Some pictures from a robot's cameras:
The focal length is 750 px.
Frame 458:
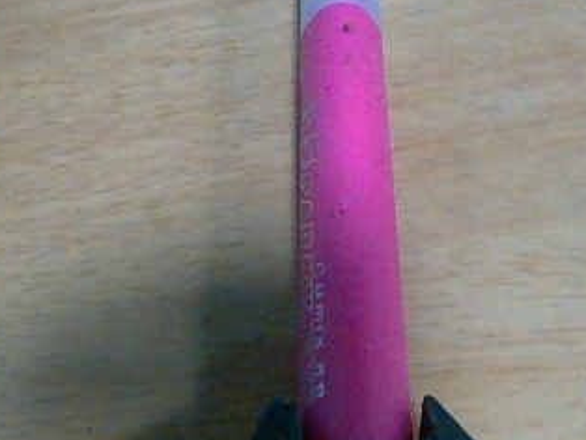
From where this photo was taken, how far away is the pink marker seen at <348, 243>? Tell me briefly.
It's roughly 106 millimeters from the lens.
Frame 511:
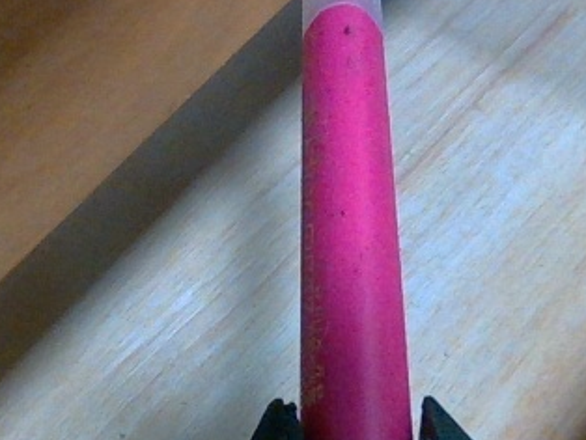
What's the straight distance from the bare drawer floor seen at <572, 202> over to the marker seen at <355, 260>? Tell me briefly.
198 millimeters
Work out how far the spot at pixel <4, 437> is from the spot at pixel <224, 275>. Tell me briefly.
They're about 98 millimeters apart.
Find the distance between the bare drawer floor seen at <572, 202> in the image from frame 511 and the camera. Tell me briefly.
Approximately 279 millimeters.
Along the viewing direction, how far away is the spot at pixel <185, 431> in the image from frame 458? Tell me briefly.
The camera is 108 millimeters from the spot at pixel <185, 431> in the image from frame 458.
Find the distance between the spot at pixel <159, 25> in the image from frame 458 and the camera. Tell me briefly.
Estimated at 158 millimeters.
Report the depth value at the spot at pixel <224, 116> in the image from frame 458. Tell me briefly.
Close to 143 millimeters.
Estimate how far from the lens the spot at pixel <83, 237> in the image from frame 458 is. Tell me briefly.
Roughly 129 millimeters from the viewpoint.
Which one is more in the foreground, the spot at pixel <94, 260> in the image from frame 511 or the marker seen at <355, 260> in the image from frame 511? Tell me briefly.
The marker seen at <355, 260> in the image from frame 511.
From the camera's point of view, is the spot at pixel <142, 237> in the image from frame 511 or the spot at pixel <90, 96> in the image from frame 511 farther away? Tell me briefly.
Probably the spot at pixel <142, 237> in the image from frame 511.
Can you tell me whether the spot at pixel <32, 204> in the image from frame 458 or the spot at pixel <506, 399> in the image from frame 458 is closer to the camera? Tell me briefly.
That would be the spot at pixel <506, 399> in the image from frame 458.
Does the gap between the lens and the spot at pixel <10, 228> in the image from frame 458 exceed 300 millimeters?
no
